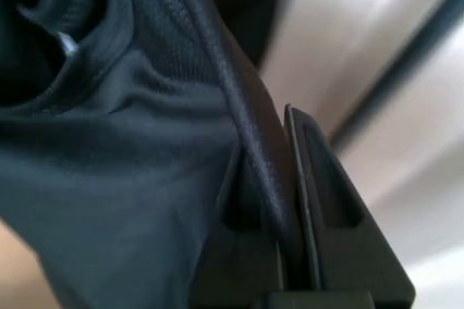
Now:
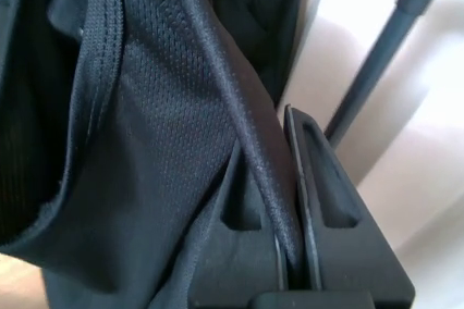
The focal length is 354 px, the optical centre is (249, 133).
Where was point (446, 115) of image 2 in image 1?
out of view
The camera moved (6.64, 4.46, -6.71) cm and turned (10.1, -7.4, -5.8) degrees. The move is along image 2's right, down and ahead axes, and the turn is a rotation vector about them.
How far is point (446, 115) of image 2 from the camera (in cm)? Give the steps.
In image 1: out of view, so can't triangulate
Depth by eye ≈ 43.4 cm
